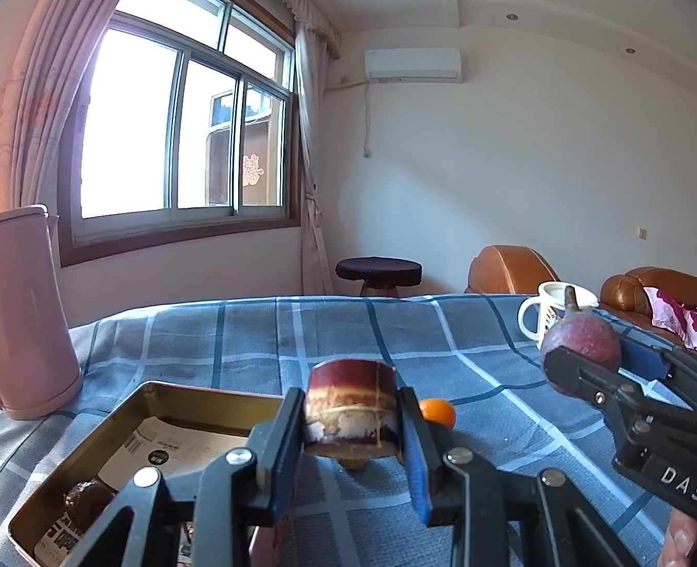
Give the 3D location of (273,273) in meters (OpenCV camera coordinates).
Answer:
(-0.506, -0.072, 2.092)

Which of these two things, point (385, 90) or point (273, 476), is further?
point (385, 90)

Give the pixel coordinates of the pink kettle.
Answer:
(17, 313)

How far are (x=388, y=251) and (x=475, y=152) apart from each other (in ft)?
3.558

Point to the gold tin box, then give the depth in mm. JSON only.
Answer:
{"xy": [147, 396], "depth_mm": 227}

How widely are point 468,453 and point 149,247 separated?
1364 millimetres

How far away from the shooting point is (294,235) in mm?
2333

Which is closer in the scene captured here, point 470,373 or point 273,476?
point 273,476

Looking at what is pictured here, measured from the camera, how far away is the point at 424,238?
8.037 feet

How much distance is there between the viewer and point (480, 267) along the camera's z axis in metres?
1.703

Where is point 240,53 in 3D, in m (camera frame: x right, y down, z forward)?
(-0.703, -1.540, 1.597)

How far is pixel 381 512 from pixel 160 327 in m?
0.347

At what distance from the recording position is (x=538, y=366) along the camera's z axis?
0.365 meters

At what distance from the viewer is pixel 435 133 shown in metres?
2.250

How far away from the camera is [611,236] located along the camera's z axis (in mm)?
1938

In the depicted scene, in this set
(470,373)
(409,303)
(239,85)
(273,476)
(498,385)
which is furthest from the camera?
(239,85)

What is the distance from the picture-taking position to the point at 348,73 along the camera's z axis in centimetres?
231.9

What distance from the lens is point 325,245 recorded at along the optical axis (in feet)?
8.785

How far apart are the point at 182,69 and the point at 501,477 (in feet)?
5.782

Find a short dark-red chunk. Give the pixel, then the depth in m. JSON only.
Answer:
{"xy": [351, 407], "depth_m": 0.092}
